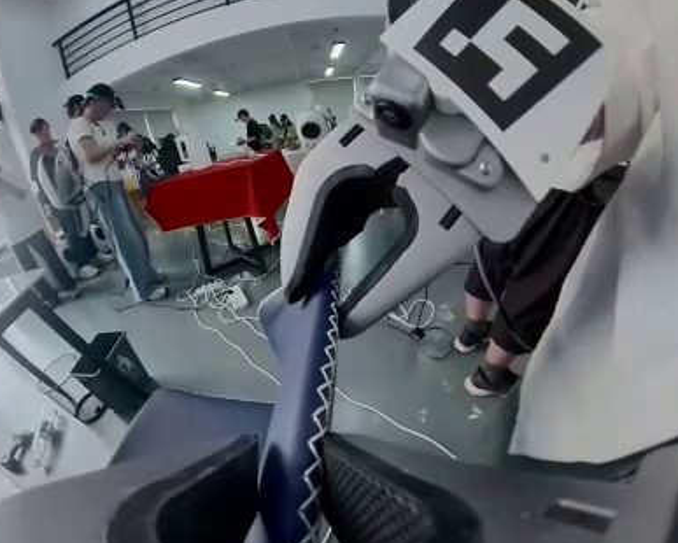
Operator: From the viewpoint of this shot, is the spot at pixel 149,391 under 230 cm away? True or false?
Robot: true
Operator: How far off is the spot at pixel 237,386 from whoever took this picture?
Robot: 100.6 cm
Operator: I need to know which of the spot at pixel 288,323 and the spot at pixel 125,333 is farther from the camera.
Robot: the spot at pixel 125,333
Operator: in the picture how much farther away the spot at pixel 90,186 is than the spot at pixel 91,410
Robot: 31.9 cm
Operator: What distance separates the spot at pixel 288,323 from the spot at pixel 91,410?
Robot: 145.6 cm
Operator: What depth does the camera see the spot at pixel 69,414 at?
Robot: 77.9 cm
